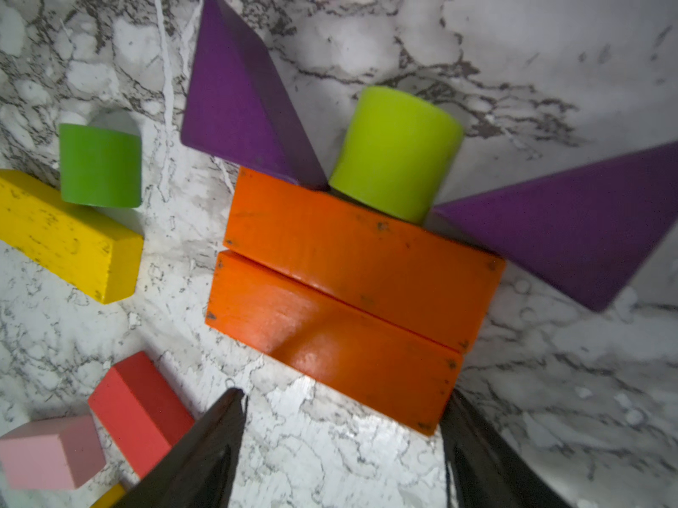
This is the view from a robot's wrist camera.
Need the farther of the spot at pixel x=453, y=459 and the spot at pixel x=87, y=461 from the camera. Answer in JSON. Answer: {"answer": "spot at pixel x=87, y=461"}
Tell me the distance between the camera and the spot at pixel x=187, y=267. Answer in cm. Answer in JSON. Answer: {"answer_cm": 12.8}
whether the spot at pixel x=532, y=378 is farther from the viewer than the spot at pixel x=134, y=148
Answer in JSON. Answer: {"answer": false}
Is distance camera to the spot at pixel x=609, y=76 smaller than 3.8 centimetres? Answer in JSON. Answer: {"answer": false}
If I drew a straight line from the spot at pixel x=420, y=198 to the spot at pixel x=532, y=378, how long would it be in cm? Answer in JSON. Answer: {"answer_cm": 6.6}
